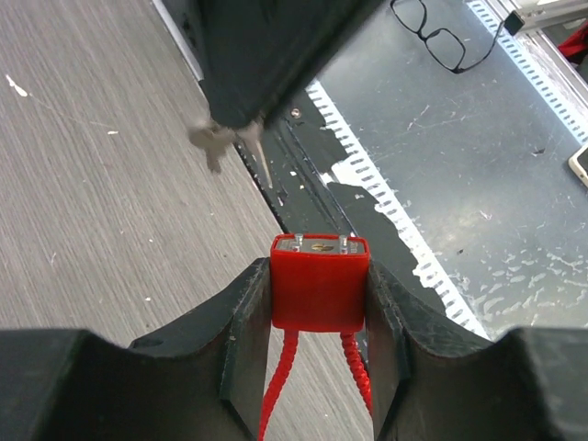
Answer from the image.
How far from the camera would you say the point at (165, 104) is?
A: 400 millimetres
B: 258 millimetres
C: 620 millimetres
A
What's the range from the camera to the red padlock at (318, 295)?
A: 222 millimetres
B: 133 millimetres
B
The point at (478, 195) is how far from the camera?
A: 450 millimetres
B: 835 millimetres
A
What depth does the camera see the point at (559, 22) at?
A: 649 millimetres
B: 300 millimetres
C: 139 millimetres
A
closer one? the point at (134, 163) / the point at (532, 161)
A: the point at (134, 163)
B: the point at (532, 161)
A
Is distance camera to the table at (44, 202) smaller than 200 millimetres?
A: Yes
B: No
B
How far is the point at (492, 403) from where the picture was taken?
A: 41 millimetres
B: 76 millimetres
A
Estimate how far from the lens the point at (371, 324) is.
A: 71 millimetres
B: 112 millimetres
B
